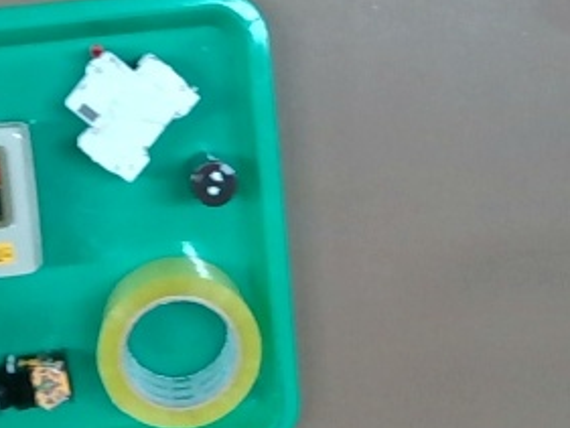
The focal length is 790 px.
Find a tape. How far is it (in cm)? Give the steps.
Location: (189, 402)
Opposite edges: (98, 343), (260, 343)
Size in the image = 260 - 98 = 162 px
True size ~ 11.0 cm
Depth = focal length * true size / size in the image = 790 * 11.0 / 162 = 53.6 cm
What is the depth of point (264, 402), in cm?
58.4
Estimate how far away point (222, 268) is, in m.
0.574
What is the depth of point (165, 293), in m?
0.525
